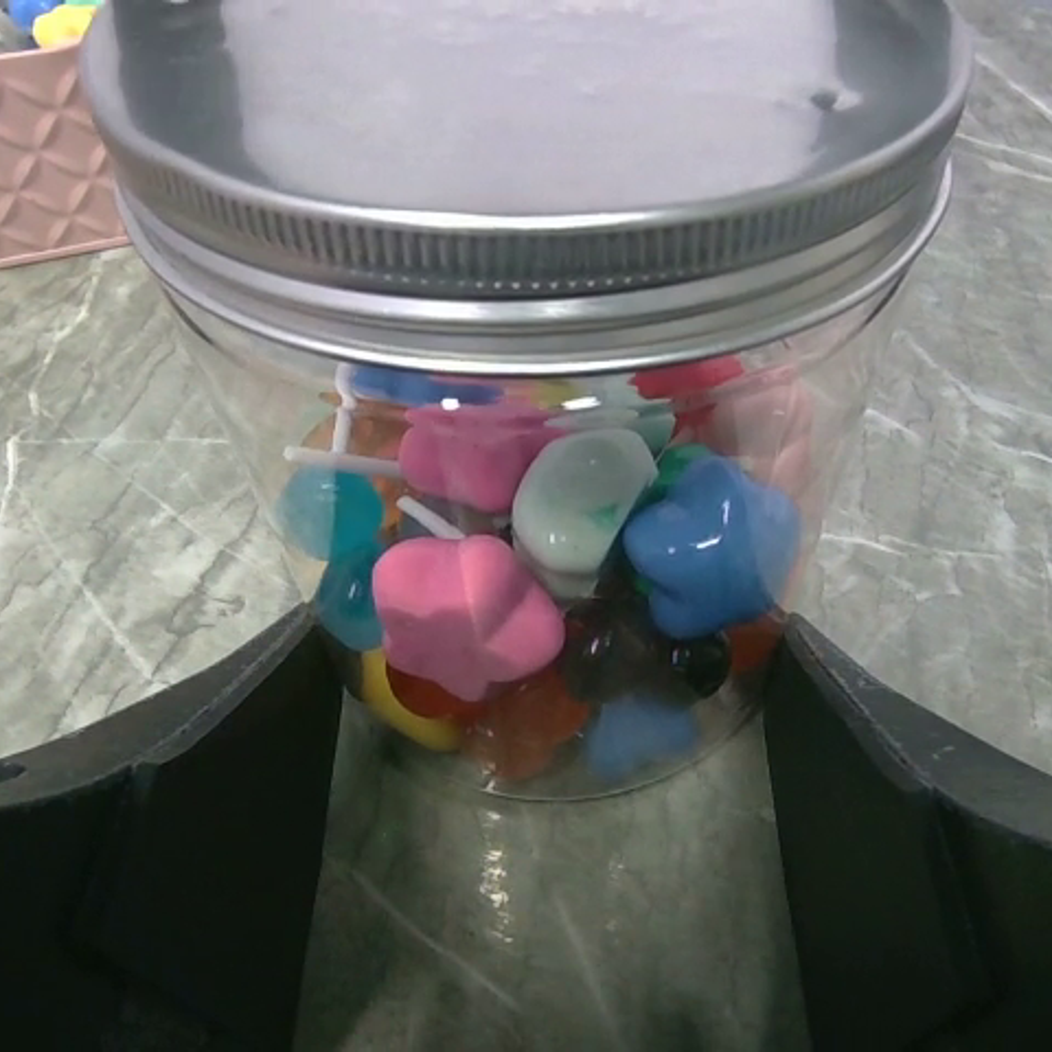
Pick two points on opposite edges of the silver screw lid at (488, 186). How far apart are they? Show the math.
Physical size ≈ 7.0 cm
Edge pixels: (121, 186), (943, 186)
Size in pixels = 943 − 121 = 822 px
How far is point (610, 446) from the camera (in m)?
0.078
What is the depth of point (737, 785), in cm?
13.9
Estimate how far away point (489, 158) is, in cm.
6.2
